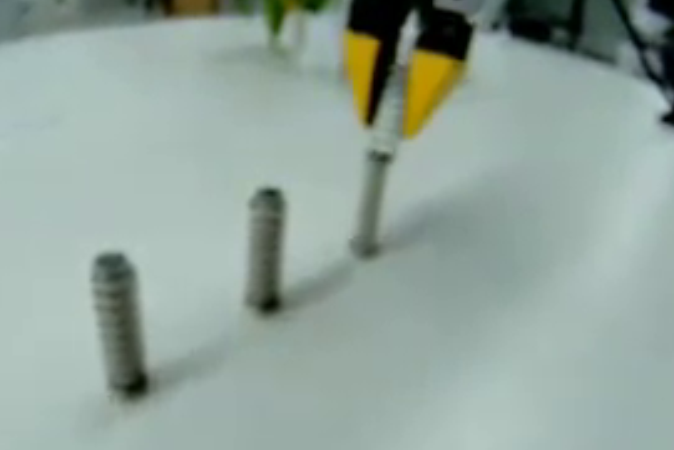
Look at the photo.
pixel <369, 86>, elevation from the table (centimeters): 9
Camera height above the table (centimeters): 15
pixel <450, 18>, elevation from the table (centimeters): 13
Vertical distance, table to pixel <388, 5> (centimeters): 13
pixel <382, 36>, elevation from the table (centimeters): 12
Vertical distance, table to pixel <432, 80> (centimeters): 10
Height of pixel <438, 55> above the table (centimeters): 11
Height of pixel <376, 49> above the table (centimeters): 11
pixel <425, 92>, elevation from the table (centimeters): 10
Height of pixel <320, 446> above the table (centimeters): 0
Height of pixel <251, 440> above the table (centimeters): 0
